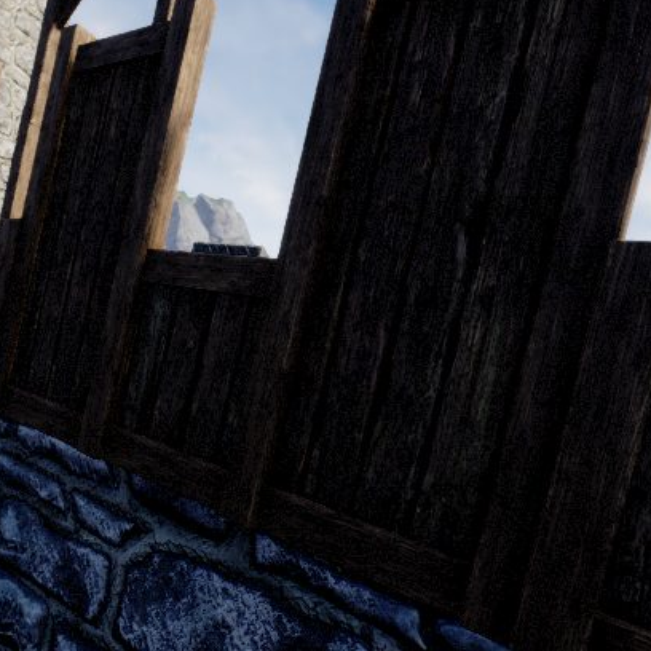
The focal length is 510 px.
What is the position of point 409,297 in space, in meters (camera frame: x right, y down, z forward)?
(0.27, -0.08, 1.73)

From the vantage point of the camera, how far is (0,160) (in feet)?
49.2

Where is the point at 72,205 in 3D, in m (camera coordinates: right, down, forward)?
(-1.37, -0.63, 2.82)

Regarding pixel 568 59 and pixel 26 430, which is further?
pixel 26 430

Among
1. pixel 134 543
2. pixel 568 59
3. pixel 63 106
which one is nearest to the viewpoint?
pixel 568 59

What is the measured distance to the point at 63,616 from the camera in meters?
2.30

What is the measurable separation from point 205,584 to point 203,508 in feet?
1.01

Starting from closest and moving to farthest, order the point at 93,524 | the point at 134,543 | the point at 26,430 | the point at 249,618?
the point at 249,618 < the point at 134,543 < the point at 93,524 < the point at 26,430

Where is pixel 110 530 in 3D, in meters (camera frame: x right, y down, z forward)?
(-1.02, 0.98, 2.25)

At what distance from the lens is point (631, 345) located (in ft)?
4.35

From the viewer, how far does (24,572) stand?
8.24ft

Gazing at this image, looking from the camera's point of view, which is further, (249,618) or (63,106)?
(63,106)

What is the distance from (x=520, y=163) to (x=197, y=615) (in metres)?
2.01

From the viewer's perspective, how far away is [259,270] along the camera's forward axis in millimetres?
2044

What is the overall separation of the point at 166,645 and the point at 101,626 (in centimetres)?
43

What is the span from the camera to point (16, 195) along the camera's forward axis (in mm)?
8625

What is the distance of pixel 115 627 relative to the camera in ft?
6.93

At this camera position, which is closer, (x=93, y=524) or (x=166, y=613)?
(x=166, y=613)

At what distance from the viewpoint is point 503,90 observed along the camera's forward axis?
1.73 m

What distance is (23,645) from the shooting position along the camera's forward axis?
2.40 m

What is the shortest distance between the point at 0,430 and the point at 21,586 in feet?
2.98

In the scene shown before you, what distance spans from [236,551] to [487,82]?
1854 millimetres

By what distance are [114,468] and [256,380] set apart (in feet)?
3.22
